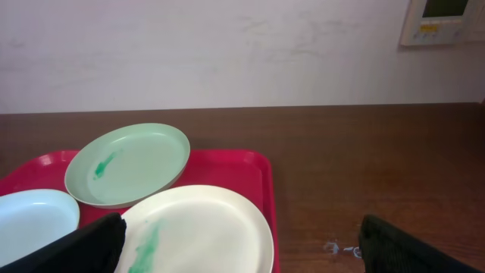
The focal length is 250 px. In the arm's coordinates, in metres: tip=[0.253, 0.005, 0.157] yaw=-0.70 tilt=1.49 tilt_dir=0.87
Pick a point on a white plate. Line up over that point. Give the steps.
White plate: at (199, 232)
Spot straight below the gripper: below the picture
Gap right in the picture ≈ -0.056 m
Gap up in the picture ≈ 0.130 m
Picture right, in the arm's axes = (cos(yaw), sin(yaw)) = (cos(-0.70), sin(-0.70)) = (0.765, -0.644)
Picture up, in the arm's axes = (-sin(yaw), cos(yaw)) = (0.644, 0.765)
Move = gap right * picture right + gap up * picture up = -0.056 * (0.765, -0.644) + 0.130 * (0.644, 0.765) = (0.041, 0.136) m
Target = tip + move = (0.253, 0.005) + (0.041, 0.136) = (0.294, 0.141) m
Length of the move = sqrt(0.041^2 + 0.136^2) = 0.142 m
Lined up before moving (within 0.02 m)? 0.142 >= 0.02, so no
